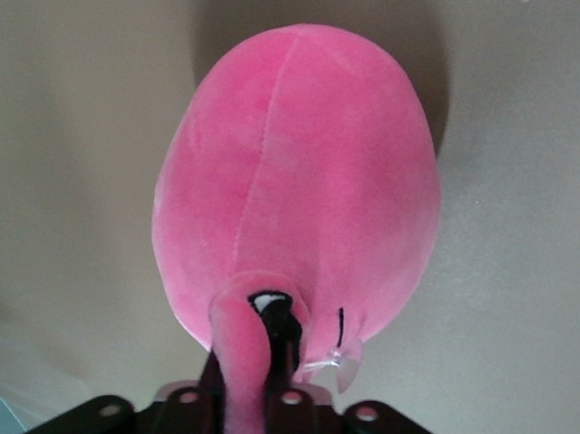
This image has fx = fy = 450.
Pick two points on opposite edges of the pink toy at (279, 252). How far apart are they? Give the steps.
Real size ≈ 12.3 cm
Edges: (164, 283), (438, 211)
Size in pixels = sqrt((438 - 164)^2 + (283 - 211)^2) = 283 px
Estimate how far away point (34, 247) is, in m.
0.488
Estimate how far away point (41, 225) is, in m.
0.454
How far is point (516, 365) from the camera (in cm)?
31.7
